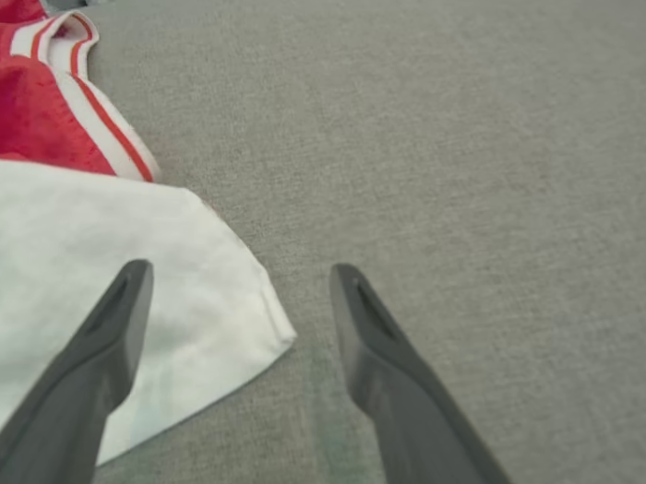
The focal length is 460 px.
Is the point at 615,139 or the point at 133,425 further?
the point at 615,139

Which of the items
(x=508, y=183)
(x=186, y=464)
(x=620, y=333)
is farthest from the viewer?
(x=508, y=183)

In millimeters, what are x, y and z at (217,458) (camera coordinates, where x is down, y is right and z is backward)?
(59, -29, -119)

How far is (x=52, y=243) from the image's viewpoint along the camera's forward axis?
0.355 ft

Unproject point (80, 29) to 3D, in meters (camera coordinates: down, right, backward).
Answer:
(-0.120, -0.135, -0.235)

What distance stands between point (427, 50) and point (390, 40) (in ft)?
0.063

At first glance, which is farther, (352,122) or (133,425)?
(352,122)

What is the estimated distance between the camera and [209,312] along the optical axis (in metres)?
0.126

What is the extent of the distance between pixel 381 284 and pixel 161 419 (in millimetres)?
80

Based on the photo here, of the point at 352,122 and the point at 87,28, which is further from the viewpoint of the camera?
the point at 87,28

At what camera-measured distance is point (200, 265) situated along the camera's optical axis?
125 millimetres

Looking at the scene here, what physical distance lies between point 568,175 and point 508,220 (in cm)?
3.6

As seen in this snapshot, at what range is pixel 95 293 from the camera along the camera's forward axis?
112mm

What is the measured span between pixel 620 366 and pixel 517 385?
0.032 metres

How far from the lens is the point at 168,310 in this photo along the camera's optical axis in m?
0.121

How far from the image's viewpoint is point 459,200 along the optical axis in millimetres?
175

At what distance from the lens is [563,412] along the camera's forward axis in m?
0.136

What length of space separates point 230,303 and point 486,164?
4.60 inches

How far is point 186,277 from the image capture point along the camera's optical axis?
4.86 inches

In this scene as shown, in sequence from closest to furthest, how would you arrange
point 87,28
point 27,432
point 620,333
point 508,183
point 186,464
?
1. point 27,432
2. point 186,464
3. point 620,333
4. point 508,183
5. point 87,28

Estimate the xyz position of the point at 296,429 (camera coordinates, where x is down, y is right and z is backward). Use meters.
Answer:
(0.052, -0.007, -0.126)

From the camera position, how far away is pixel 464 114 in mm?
204

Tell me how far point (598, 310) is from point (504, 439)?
0.054 m
